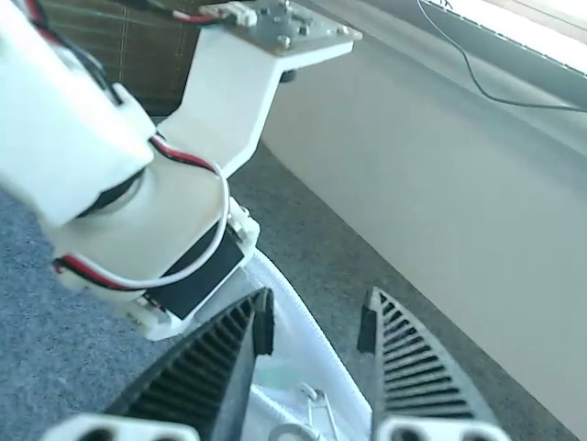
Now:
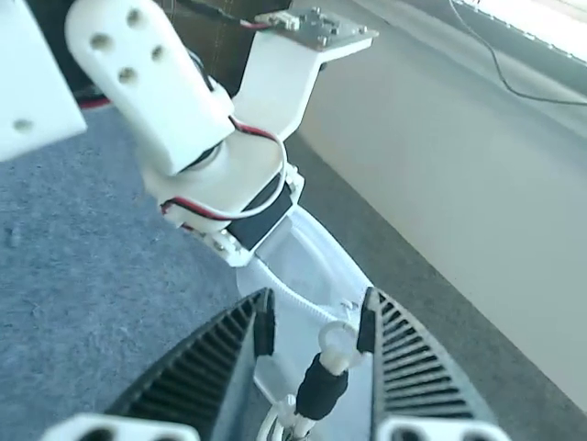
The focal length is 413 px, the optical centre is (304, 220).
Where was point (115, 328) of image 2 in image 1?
[52, 379]
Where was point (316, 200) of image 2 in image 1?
[286, 217]
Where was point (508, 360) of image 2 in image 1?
[496, 382]
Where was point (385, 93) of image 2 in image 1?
[354, 102]
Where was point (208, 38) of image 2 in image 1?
[165, 48]
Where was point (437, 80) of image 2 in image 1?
[406, 87]
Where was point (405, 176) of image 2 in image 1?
[379, 189]
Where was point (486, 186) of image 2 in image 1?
[463, 196]
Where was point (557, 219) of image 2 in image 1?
[539, 229]
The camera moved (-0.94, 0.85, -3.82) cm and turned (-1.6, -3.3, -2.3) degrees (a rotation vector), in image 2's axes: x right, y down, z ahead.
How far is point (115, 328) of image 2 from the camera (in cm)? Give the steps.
In image 1: (52, 379)
Lens distortion: small
Corrected for the turn = (52, 379) rotated by (1.6, 3.3, 2.3) degrees = (80, 352)
Shift in x = 80 − 115 = -35 px
Pixels from centre = 80 − 304 = -224 px
Depth = (focal length × move right − pixels from centre × move ahead) / shift = (413 × (-0.94) − (-224) × (-3.82)) / (-35) = (-388.22 − 855.68) / (-35) = -1243.9 / (-35) = 35.5 cm
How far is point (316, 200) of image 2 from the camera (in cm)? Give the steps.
In image 1: (286, 217)
Lens distortion: small
Corrected for the turn = (286, 217) rotated by (1.6, 3.3, 2.3) degrees = (310, 205)
Shift in x = 310 − 316 = -6 px, too small to triangulate
Depth ≈ 58.1 cm
